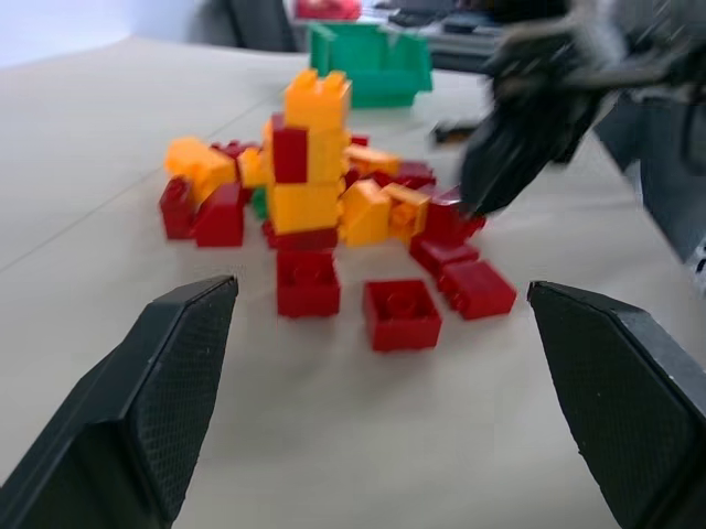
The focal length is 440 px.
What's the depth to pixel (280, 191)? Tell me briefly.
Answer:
The camera sees pixel (280, 191) at a depth of 23.5 centimeters.
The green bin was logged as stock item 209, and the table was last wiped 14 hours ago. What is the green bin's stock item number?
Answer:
The green bin is stock item 209.
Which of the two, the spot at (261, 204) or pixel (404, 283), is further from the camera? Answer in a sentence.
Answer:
Between the spot at (261, 204) and pixel (404, 283), the greater distance from the camera belongs to the spot at (261, 204).
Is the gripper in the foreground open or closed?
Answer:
Open
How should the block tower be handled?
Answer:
Gently, lifting from the top block first
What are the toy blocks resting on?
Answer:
A pale tabletop
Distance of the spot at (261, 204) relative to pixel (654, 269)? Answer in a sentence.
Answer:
In the real scene, pixel (654, 269) and the spot at (261, 204) are separated by 26.0 centimeters, point to point.
